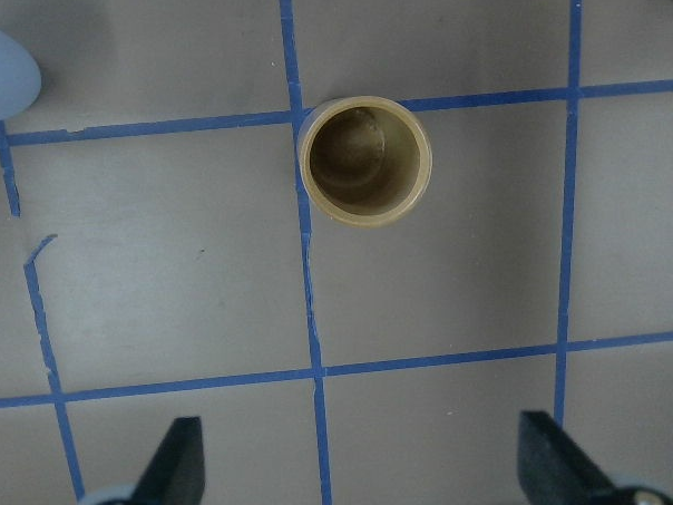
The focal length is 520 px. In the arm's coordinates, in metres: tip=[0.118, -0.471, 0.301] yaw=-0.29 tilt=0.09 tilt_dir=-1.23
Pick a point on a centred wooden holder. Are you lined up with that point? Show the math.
Centred wooden holder: pixel (364, 161)
Where the gripper would land: (314, 240)
Offset right in the image ≈ 0.044 m
Offset up in the image ≈ 0.069 m
Image right, in the arm's axes = (cos(yaw), sin(yaw)) = (cos(-0.29), sin(-0.29)) = (0.958, -0.286)
Image up, in the arm's axes = (-sin(yaw), cos(yaw)) = (0.286, 0.958)
Move = offset right × image right + offset up × image up = 0.044 × (0.958, -0.286) + 0.069 × (0.286, 0.958) = (0.062, 0.054) m
New position = tip + move = (0.118, -0.471) + (0.062, 0.054) = (0.180, -0.417) m
Distance to move = √(0.062² + 0.054²) = 0.082 m
Lined up (within 0.02 m)? 0.082 ≥ 0.02, so no
